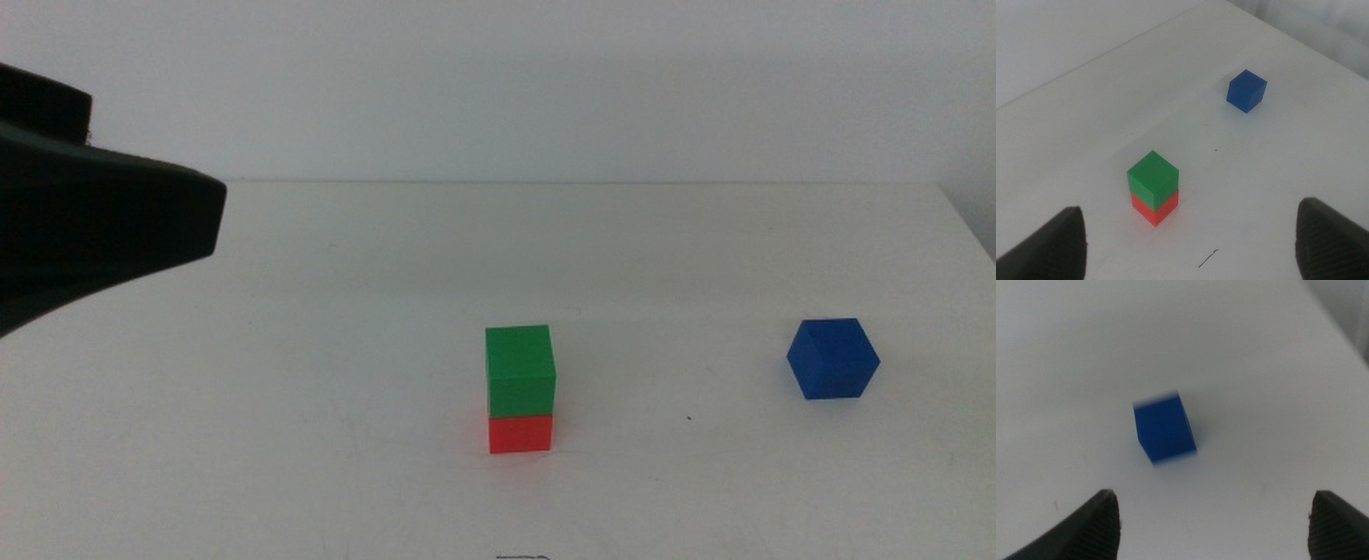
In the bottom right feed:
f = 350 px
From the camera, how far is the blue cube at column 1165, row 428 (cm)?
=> Approximately 34.3 centimeters.
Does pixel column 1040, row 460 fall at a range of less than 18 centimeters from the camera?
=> Nope.
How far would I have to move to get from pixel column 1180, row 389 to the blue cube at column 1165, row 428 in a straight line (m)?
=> Approximately 0.109 meters.
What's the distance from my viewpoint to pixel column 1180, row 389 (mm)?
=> Approximately 441 millimeters.
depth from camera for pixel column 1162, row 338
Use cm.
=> Approximately 51.4 centimeters.
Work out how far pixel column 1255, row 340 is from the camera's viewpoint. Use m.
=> Approximately 0.467 meters.
